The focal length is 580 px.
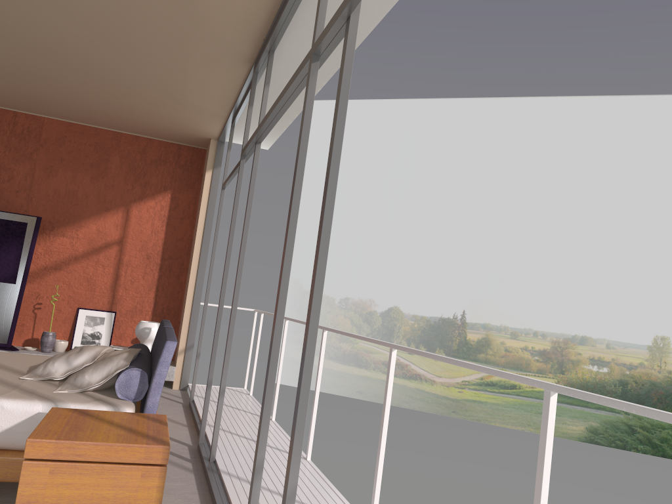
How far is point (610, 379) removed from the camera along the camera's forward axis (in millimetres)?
20430

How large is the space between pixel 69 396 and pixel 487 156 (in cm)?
2176

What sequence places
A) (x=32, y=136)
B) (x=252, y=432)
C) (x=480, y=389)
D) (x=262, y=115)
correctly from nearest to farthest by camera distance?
(x=262, y=115) < (x=252, y=432) < (x=32, y=136) < (x=480, y=389)

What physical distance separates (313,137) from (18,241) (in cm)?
2013

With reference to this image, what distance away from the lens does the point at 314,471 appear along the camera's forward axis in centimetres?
412

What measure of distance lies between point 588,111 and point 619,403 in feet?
74.8

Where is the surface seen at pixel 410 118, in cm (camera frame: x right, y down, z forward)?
(314, -563, 2453)

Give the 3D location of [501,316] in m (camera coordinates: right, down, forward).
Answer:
(6.28, 2.45, 22.07)

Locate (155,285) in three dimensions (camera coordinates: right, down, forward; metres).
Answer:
(-2.37, 0.44, 7.65)

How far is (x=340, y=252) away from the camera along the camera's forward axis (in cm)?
2487

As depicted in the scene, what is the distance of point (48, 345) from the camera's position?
6.86 meters

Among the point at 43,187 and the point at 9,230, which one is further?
the point at 43,187

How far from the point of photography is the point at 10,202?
7179 millimetres

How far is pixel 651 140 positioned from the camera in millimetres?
21000

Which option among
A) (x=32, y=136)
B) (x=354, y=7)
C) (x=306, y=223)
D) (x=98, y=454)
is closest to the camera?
(x=354, y=7)

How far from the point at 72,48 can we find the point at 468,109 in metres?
20.5

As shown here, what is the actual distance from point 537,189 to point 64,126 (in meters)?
18.6

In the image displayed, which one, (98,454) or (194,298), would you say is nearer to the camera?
(98,454)

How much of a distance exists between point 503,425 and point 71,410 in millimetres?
20850

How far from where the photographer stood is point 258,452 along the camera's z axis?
8.19ft

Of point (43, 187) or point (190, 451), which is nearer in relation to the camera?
point (190, 451)

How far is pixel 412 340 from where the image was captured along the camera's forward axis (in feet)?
76.1

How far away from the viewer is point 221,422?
5.30 meters
